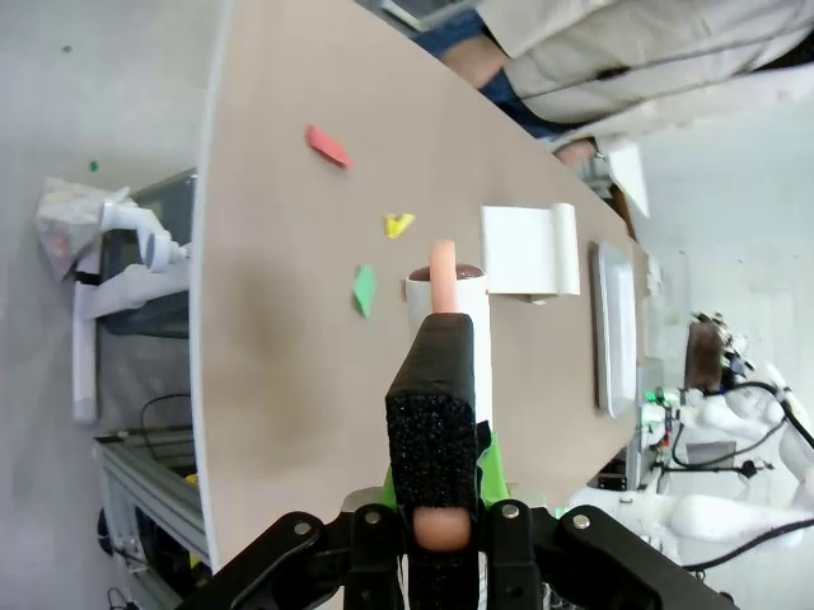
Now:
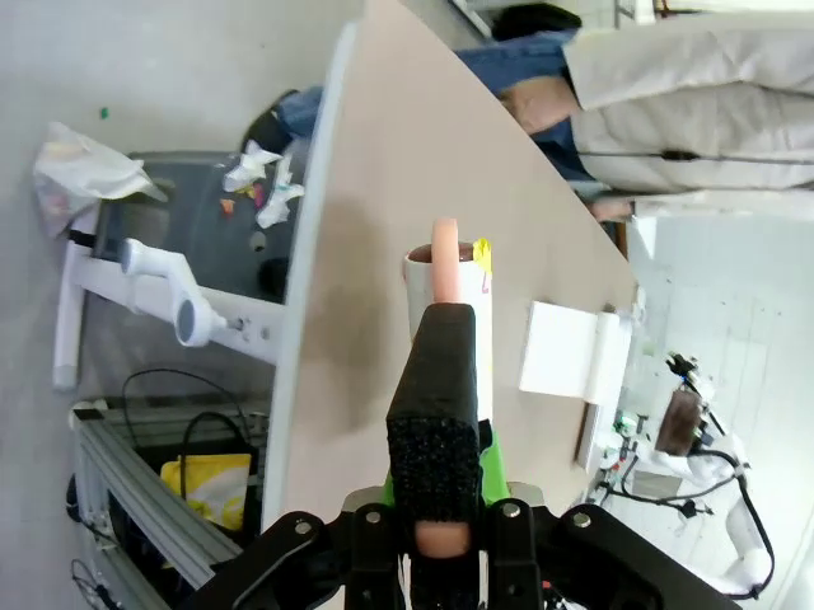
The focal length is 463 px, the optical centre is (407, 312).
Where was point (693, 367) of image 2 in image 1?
[720, 323]
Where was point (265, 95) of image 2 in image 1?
hidden
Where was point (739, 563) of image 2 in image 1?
[801, 487]
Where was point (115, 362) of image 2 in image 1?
[133, 395]
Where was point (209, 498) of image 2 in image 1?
hidden
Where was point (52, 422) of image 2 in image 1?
[77, 455]
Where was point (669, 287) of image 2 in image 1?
[683, 259]
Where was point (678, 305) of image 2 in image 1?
[696, 275]
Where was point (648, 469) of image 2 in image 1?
[698, 438]
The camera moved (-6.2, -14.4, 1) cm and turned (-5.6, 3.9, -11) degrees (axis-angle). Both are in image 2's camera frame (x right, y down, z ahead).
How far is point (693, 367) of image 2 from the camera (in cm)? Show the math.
Same point in image 1: (720, 323)
Lens distortion: too large to triangulate
Depth: about 214.7 cm
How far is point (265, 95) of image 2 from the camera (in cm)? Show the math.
Same point in image 1: hidden, so can't triangulate
Depth: about 113.0 cm
